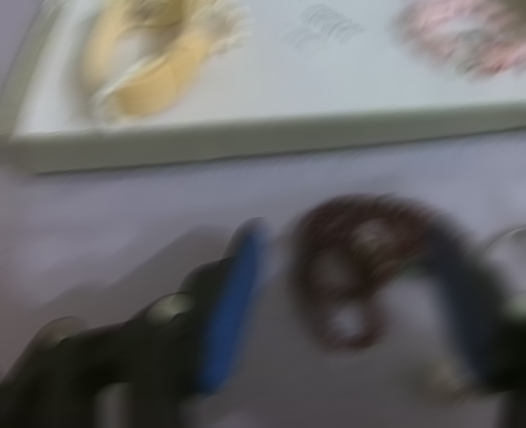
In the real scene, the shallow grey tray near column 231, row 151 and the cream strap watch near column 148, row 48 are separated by 8 centimeters, point to point.
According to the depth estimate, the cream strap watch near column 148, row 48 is 18 centimeters from the camera.
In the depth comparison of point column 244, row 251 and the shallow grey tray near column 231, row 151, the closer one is point column 244, row 251.
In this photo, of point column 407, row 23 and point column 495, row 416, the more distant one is point column 407, row 23.
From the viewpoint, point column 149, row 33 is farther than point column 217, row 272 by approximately 9 centimeters.
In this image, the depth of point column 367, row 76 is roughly 18 centimeters.
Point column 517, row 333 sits 7 centimeters from the camera.
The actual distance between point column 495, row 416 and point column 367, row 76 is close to 16 centimeters.
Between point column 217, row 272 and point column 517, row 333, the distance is 7 centimeters.
